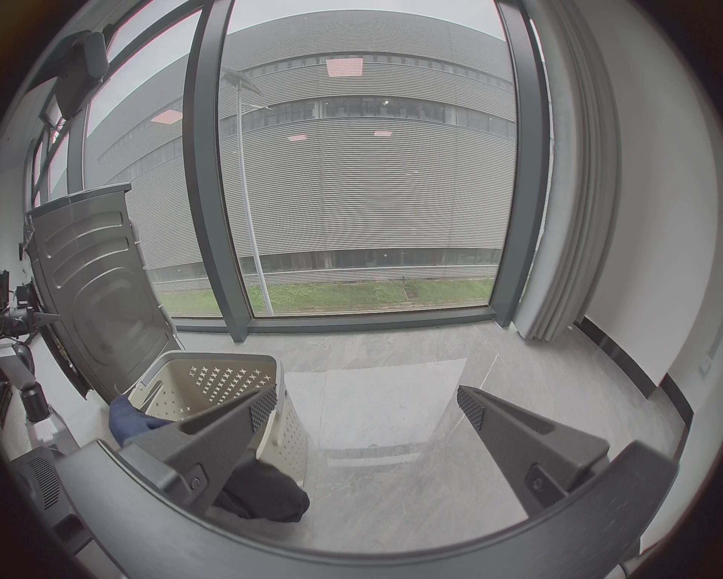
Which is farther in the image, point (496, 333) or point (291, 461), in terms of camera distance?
point (496, 333)

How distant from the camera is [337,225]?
842 millimetres

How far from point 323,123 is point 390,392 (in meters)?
1.082

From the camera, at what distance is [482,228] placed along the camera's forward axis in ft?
2.869

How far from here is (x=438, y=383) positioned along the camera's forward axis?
69.5cm

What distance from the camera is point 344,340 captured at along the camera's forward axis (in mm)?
946

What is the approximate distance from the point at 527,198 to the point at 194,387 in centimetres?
147.2

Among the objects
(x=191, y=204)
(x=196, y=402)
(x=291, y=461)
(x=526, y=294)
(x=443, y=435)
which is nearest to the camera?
(x=291, y=461)

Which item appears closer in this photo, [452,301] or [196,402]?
[196,402]

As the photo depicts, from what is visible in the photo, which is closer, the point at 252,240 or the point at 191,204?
the point at 191,204

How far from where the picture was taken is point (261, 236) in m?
0.840

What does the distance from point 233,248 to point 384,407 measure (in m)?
0.963

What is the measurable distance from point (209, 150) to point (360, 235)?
0.776 meters

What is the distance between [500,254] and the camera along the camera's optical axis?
3.089ft

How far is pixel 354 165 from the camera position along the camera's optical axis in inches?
28.68

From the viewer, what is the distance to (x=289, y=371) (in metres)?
0.770

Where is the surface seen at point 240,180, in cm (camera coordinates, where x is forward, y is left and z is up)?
(71.5, 53.8, 48.2)

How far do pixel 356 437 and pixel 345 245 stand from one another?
75.6cm

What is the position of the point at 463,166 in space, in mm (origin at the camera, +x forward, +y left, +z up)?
(737, -458, 553)

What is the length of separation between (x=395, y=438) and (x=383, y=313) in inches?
25.14

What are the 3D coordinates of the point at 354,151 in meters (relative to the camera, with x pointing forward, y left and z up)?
(0.701, 0.030, 0.563)

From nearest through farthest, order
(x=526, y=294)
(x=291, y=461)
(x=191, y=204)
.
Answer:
(x=291, y=461) → (x=191, y=204) → (x=526, y=294)

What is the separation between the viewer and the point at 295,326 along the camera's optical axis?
977 millimetres
